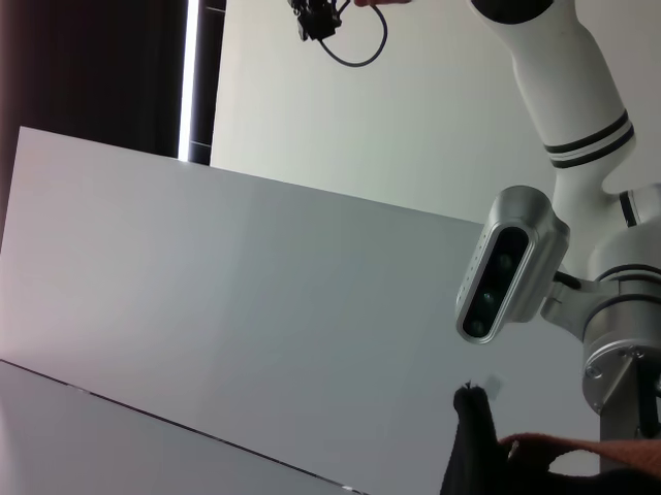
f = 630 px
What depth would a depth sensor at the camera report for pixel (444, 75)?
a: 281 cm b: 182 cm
b
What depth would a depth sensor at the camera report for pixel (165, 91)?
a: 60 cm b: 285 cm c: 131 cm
b
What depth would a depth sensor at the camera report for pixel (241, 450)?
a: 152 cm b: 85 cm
b
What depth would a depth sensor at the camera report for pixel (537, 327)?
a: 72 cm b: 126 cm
a
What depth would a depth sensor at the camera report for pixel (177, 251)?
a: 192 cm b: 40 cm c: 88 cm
c
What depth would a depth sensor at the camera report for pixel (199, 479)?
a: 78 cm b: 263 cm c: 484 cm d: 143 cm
a
